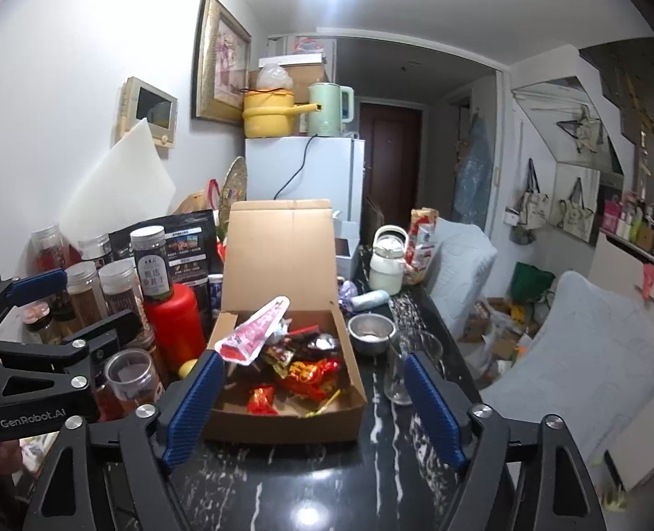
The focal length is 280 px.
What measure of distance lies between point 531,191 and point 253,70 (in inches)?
79.78

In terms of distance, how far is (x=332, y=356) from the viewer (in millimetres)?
449

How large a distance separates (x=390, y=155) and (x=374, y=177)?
42.0 cm

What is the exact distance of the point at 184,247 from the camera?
1.621ft

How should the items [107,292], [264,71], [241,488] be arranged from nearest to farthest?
1. [241,488]
2. [107,292]
3. [264,71]

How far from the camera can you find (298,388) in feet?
1.337

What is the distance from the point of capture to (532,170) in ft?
5.327

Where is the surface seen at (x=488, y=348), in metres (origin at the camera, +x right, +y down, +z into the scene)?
(1.021, 0.506, 1.484)

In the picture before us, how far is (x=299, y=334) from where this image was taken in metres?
0.450

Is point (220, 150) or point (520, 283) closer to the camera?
point (220, 150)

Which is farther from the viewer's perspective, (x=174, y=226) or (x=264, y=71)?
(x=264, y=71)

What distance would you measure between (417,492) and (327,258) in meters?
0.457

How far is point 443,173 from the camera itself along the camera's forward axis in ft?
10.306

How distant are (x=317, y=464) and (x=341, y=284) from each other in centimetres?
47.9

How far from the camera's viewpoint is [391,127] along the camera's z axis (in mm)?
3587

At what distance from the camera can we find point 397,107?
346.1 cm

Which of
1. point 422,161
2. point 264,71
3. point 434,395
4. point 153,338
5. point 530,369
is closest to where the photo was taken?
point 434,395

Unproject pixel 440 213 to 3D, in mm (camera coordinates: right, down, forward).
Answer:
(1437, -662, 3267)

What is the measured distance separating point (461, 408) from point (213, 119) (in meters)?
1.065

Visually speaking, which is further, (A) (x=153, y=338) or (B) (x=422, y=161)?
(B) (x=422, y=161)

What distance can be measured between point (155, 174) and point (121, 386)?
52.7 cm

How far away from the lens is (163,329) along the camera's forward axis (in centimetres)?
40.1

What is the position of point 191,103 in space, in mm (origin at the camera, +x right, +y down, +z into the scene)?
(-441, -543, 728)
